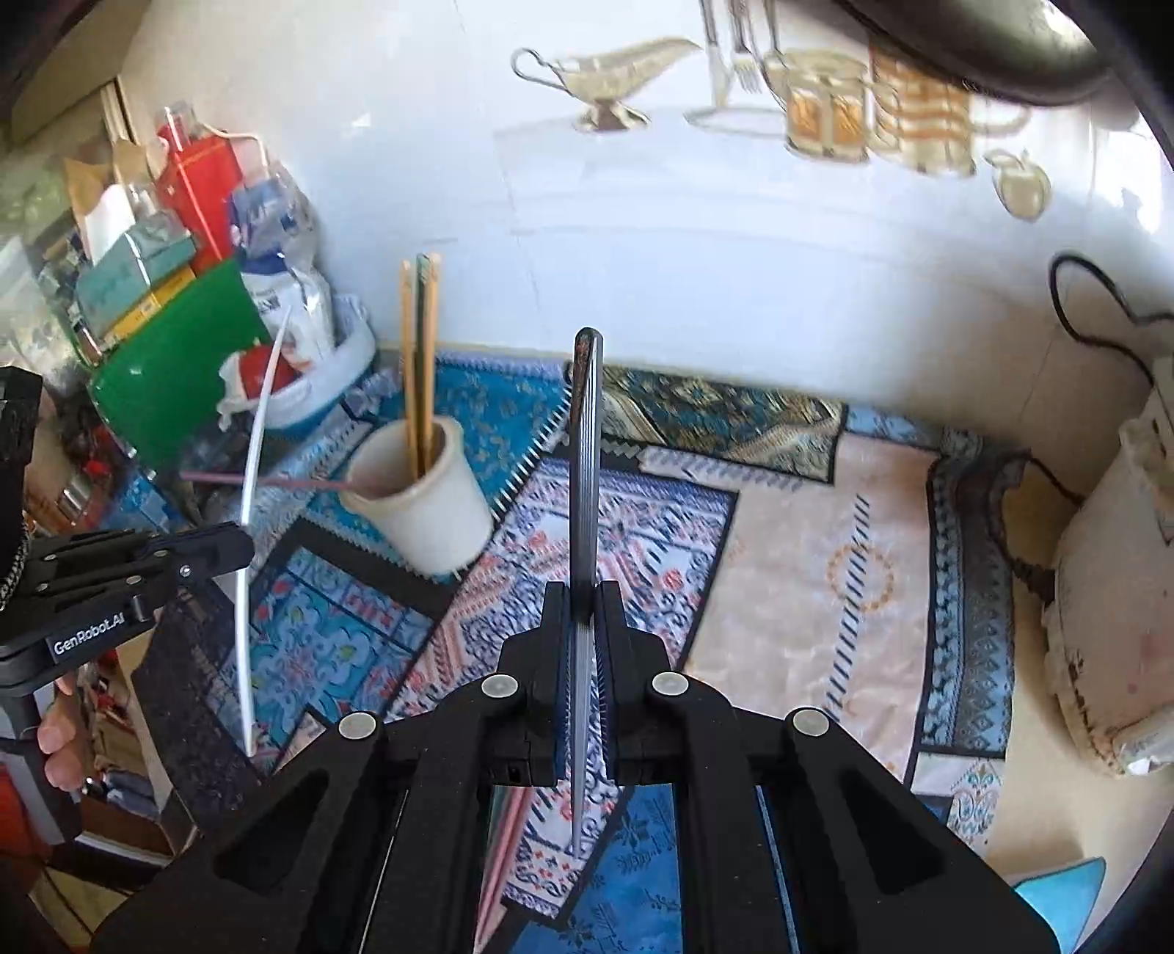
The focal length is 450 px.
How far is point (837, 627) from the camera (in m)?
0.26
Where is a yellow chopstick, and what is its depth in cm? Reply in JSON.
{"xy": [405, 266], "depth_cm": 29.9}
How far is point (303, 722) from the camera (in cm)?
27.5
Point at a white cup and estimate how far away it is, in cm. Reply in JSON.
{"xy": [438, 521], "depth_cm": 30.6}
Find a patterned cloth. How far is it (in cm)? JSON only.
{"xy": [789, 432], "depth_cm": 36.3}
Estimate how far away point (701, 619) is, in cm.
28.4
